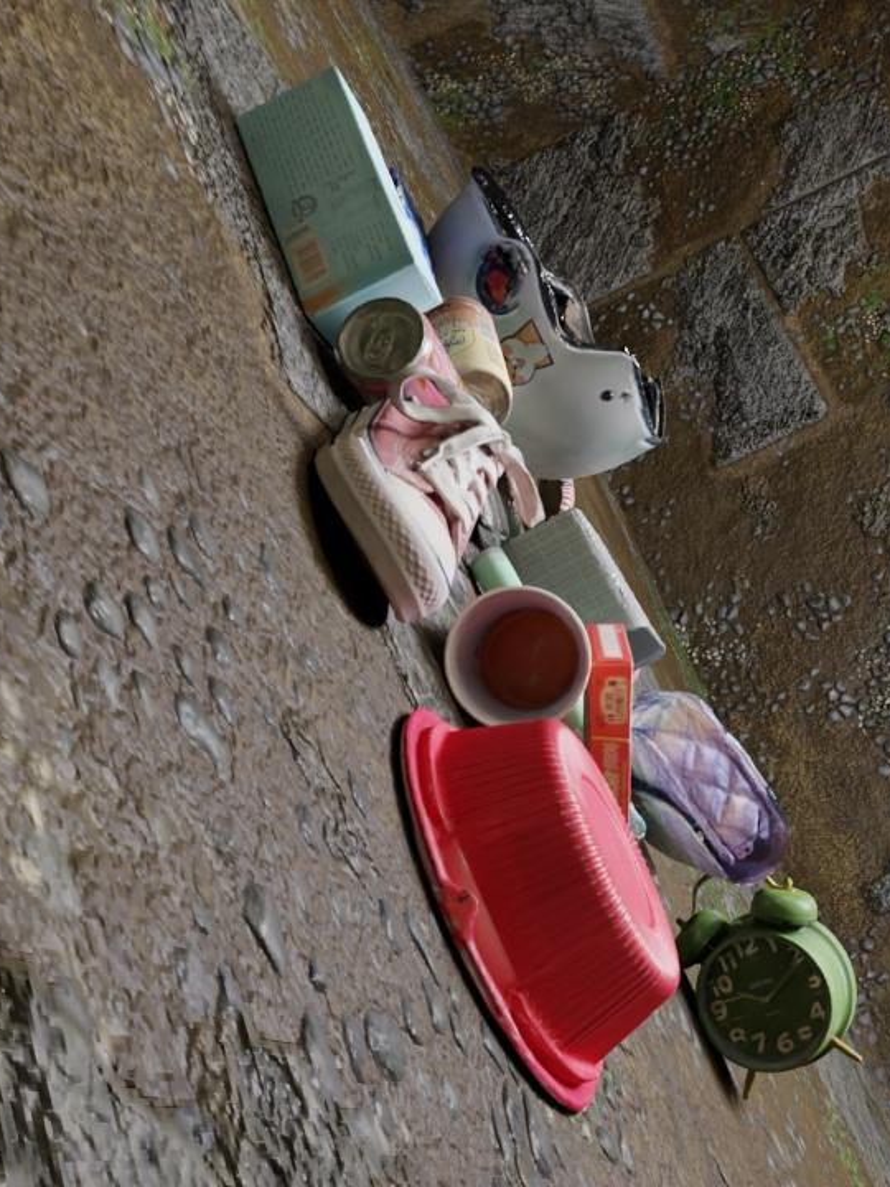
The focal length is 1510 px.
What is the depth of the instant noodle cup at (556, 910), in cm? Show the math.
Endpoints: (419, 709), (590, 1104)
Real span ≈ 19.4 cm
Span in the image = √((590 - 419)² + (1104 - 709)²) = 430 px
Depth = focal length × real span / span in the image = 1510 × 19.4 / 430 = 68.1 cm
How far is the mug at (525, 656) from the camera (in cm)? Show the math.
Endpoints: (444, 655), (588, 655)
Real span ≈ 8.2 cm
Span in the image = 588 - 444 = 144 px
Depth = focal length × real span / span in the image = 1510 × 8.2 / 144 = 86.0 cm
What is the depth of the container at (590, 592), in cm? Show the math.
Endpoints: (548, 517), (639, 668)
Real span ≈ 13.3 cm
Span in the image = √((639 - 548)² + (668 - 517)²) = 176 px
Depth = focal length × real span / span in the image = 1510 × 13.3 / 176 = 114.1 cm
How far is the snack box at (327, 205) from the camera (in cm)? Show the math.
Endpoints: (332, 67), (420, 311)
Real span ≈ 16.2 cm
Span in the image = √((420 - 332)² + (311 - 67)²) = 259 px
Depth = focal length × real span / span in the image = 1510 × 16.2 / 259 = 94.4 cm
